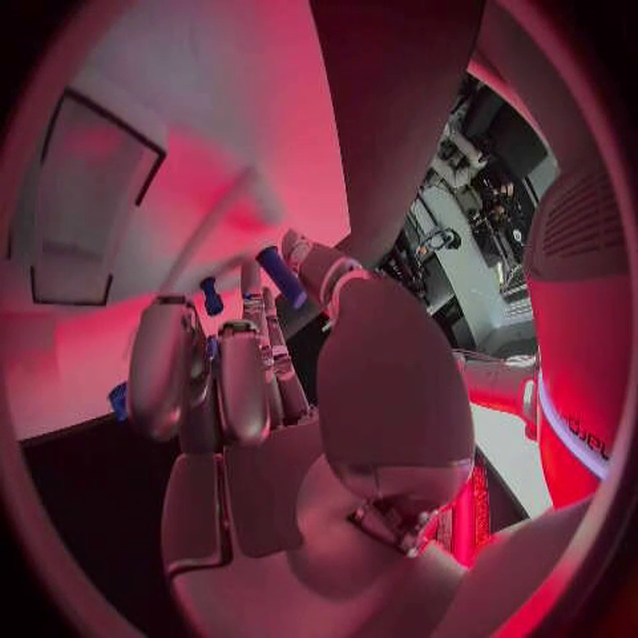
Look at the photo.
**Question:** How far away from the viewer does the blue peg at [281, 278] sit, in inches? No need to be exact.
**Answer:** 5 inches

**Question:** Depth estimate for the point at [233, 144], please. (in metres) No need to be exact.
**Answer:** 0.06 metres

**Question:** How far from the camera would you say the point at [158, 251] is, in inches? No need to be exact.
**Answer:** 3 inches

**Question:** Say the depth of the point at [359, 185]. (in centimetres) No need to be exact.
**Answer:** 15 centimetres

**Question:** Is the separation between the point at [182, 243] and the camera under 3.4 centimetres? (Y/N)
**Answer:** N

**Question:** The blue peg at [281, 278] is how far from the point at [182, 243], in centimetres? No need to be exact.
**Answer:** 7 centimetres

